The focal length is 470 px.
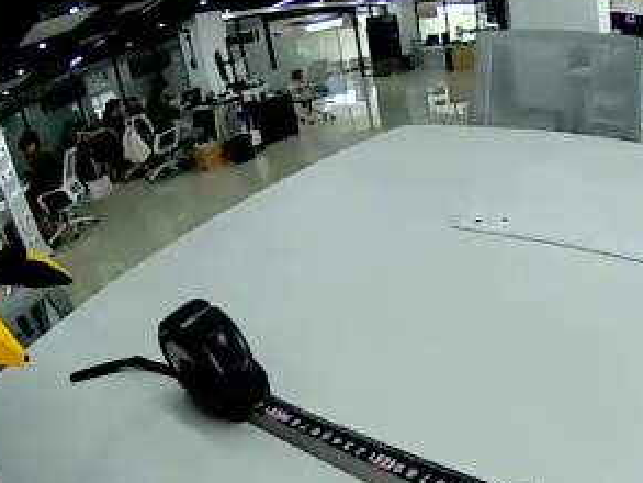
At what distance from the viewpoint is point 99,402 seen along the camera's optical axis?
16.22 inches

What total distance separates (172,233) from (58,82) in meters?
4.51

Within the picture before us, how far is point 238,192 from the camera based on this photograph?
4043mm

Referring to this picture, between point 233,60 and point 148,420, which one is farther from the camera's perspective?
point 233,60

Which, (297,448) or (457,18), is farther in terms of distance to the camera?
(457,18)

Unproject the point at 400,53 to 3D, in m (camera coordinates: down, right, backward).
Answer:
(-2.783, 1.044, -6.360)

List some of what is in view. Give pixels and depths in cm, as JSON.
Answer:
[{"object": "blade", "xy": [398, 468], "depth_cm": 25.5}]

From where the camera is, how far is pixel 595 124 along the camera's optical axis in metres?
0.98

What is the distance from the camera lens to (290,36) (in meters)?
6.42

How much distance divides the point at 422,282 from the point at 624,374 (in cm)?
22.7

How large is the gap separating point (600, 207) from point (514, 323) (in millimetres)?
323

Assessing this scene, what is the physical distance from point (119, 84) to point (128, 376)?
23.415 feet

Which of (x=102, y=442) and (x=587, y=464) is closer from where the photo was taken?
(x=587, y=464)

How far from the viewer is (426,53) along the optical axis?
6382 mm

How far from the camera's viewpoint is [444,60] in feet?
20.63

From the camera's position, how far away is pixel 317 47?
21.240ft

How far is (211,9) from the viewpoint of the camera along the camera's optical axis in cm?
645.5

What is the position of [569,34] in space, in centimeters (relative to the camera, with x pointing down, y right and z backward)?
(-56.9, 58.6, -98.6)
